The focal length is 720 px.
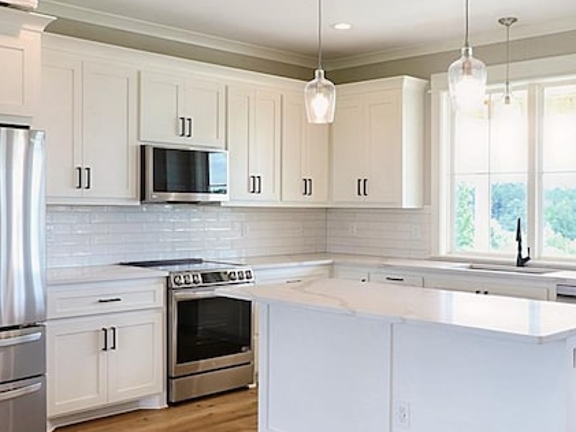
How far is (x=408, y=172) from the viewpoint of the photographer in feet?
18.9

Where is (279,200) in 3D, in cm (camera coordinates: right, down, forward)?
(-7, -13, 583)

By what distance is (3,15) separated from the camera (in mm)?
3682

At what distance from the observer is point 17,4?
147 inches

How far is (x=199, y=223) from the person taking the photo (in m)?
5.58

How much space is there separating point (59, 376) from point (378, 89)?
332 centimetres

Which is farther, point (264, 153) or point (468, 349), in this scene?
point (264, 153)

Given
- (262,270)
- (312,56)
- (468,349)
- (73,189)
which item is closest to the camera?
(468,349)

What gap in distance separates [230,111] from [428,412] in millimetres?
2970

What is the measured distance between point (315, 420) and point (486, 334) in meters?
1.24

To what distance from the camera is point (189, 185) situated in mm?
4972

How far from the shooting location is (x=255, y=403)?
4.76 meters

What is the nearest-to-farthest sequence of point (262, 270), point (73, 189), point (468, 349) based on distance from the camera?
point (468, 349) < point (73, 189) < point (262, 270)

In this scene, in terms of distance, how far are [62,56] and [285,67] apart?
7.79 feet

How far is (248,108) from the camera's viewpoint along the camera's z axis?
553 centimetres

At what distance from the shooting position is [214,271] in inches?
191

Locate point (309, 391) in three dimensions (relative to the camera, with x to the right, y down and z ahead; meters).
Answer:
(0.11, 0.88, 3.59)

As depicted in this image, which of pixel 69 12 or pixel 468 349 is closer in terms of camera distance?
pixel 468 349

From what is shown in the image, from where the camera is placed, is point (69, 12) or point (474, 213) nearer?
point (69, 12)

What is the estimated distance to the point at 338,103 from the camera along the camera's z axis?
20.1 feet

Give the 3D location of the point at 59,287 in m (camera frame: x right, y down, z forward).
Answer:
(-1.31, 0.41, 4.06)

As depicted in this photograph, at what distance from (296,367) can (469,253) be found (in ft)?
8.28

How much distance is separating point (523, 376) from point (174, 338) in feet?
8.04
